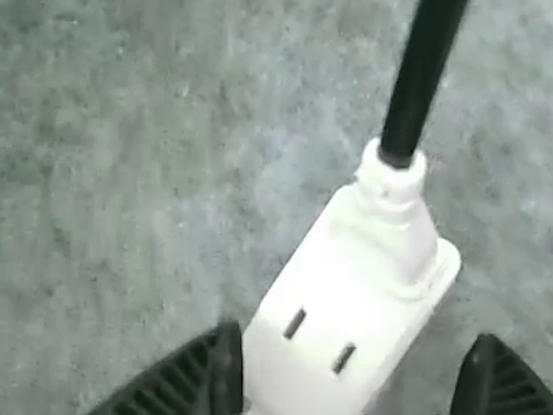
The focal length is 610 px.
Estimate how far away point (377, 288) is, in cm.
12.1
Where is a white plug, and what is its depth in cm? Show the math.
Position in the image: (350, 303)
Opposite edges: (287, 265), (408, 347)
Span in the image = sqrt((408 - 287)^2 + (347 - 265)^2) = 146 px
True span: about 3.0 cm
Depth = focal length * true span / span in the image = 610 * 3.0 / 146 = 12.5 cm
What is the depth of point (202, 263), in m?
0.143
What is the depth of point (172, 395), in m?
0.104
